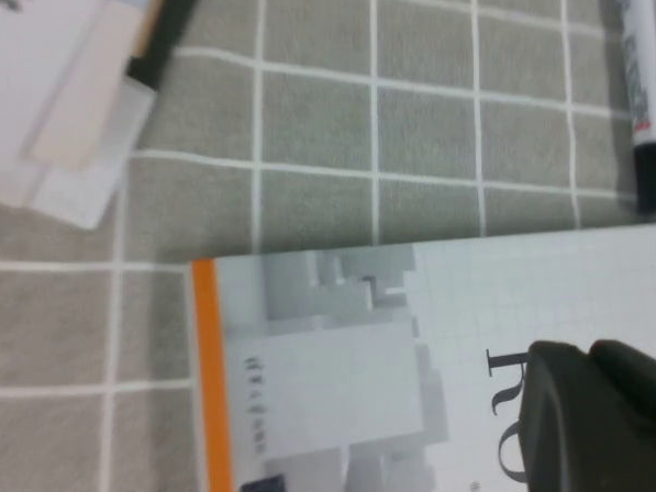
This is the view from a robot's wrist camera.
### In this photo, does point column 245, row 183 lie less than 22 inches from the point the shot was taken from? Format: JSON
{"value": true}

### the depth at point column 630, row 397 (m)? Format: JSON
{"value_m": 0.089}

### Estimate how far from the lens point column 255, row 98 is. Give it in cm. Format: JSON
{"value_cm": 24.7}

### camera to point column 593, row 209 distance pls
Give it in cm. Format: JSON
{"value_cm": 29.4}

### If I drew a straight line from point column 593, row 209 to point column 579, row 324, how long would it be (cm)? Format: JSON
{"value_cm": 6.0}

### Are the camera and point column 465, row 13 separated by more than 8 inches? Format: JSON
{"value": true}

